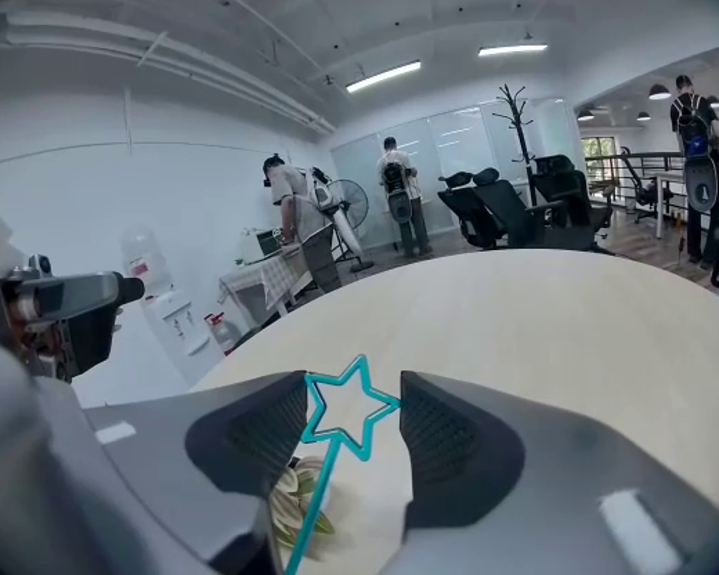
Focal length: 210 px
The straight-line distance between the surface at 314,91 and the surface at 219,187 is 267 centimeters.
In this photo, of the surface at 314,91 and the surface at 199,360, the one closer to the camera is the surface at 199,360.
In the real scene, the surface at 199,360 and the surface at 393,83 are separated by 523 centimeters, point to point.
